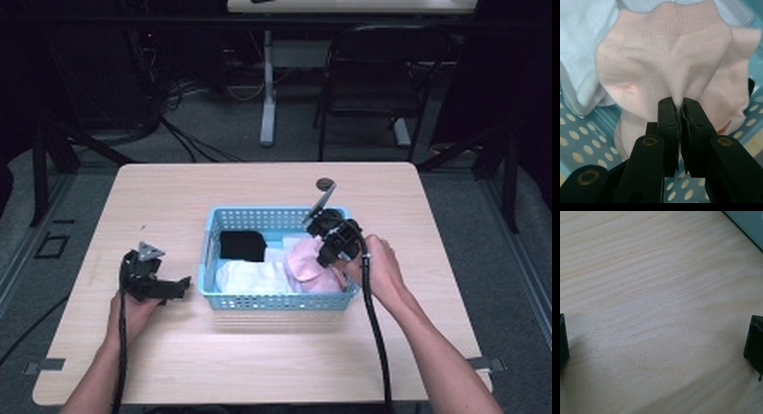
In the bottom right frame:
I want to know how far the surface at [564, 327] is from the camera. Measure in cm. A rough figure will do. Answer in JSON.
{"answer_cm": 8}

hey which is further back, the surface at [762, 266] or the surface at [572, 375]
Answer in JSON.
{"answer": "surface at [762, 266]"}

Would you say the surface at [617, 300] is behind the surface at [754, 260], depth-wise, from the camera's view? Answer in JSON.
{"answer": false}

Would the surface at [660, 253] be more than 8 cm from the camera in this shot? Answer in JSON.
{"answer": true}

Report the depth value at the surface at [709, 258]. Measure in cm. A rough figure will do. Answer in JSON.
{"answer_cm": 13}

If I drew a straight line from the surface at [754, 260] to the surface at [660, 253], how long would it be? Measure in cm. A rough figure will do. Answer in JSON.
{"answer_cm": 7}

